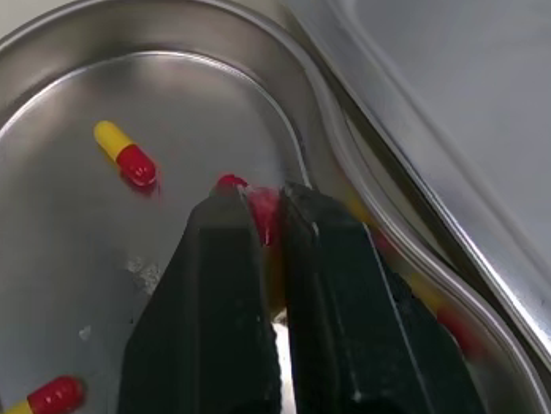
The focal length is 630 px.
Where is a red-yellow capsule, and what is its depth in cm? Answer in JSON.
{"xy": [119, 146], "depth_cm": 16.6}
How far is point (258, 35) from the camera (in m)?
0.17
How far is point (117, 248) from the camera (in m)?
0.16
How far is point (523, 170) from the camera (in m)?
0.17
